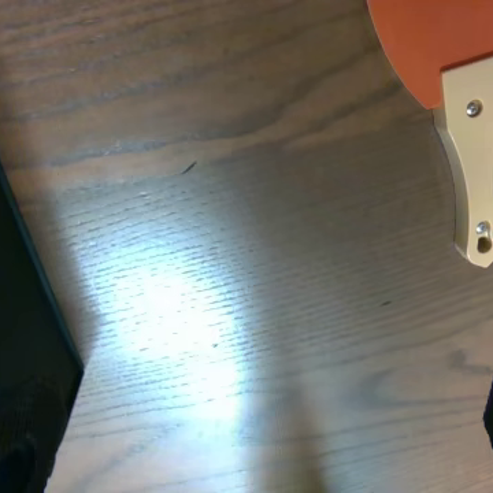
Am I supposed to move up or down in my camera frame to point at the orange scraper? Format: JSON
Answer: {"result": "up"}
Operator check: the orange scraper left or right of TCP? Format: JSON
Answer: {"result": "right"}
